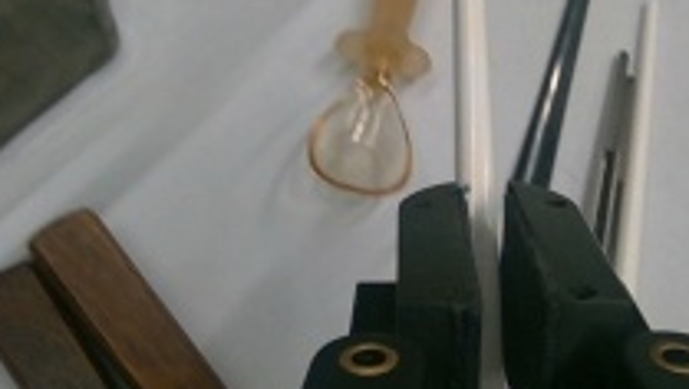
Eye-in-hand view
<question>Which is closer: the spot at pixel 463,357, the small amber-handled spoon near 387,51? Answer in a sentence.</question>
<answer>The spot at pixel 463,357 is in front.</answer>
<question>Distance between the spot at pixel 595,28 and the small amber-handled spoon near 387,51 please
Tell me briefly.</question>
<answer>Around 0.075m.</answer>
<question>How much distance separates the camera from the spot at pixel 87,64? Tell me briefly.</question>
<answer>Maybe 0.199m.</answer>
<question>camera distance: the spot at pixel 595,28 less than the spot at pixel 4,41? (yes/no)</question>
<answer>no</answer>
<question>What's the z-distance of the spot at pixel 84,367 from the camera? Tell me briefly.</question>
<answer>About 0.153m.</answer>
